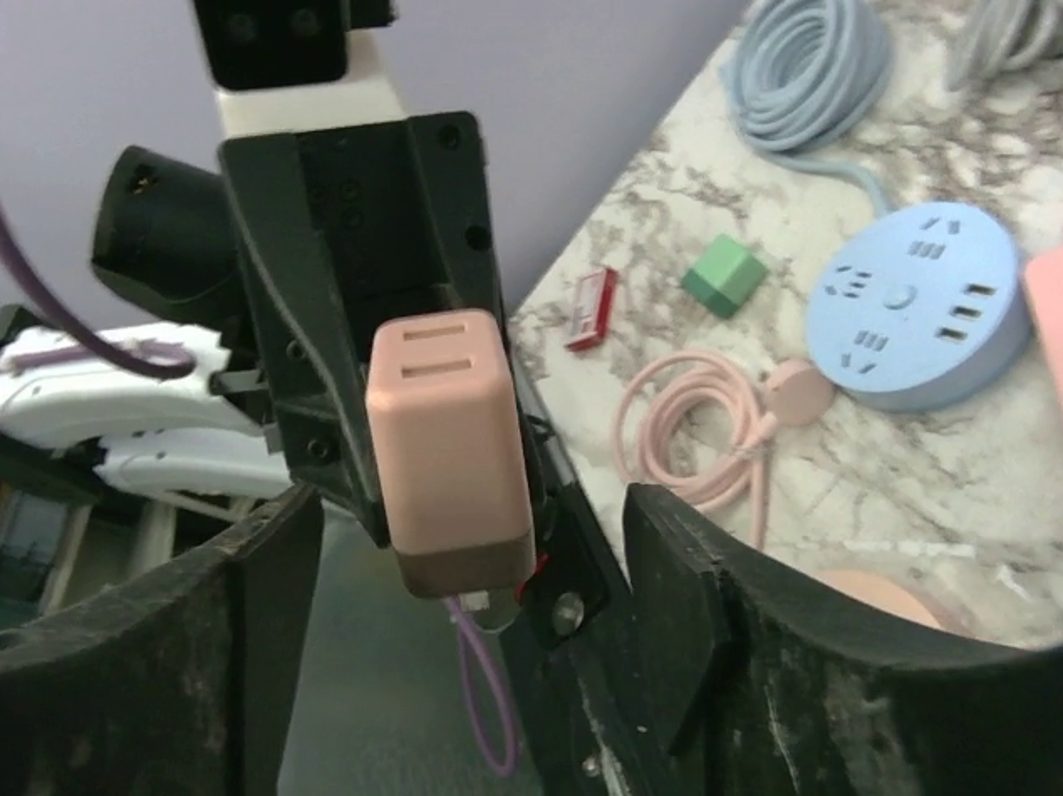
> With x increasing rightward, is the step dx from the image centre to the blue round socket hub positive?
yes
> If the wrist camera were aimed at the blue round socket hub, which way should it pan to aim at the green cube at pixel (726,272), right or left?
left
> If a list named the blue round socket hub as the bulky one and the green cube at pixel (726,272) as the compact one, would the list contain an error?
no
> Would it be a mistake to say the green cube at pixel (726,272) is bigger than the blue round socket hub?
yes
